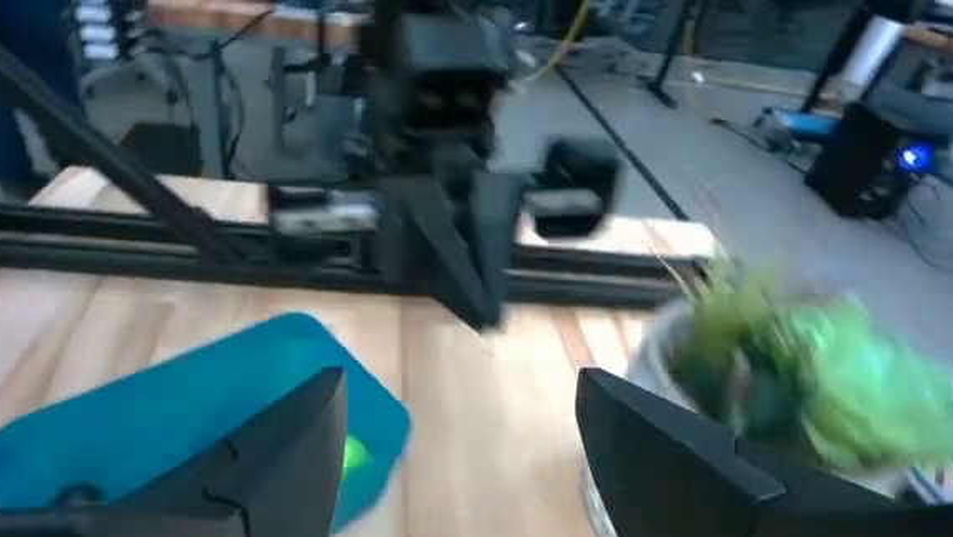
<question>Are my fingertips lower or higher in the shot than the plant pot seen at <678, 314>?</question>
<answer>Lower</answer>
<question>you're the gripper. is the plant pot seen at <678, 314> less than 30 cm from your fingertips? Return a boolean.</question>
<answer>True</answer>
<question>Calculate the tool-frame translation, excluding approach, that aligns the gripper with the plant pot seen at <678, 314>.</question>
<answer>13.2 cm to the right, 6.0 cm down</answer>
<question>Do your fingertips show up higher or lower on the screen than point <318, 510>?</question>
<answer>Higher</answer>
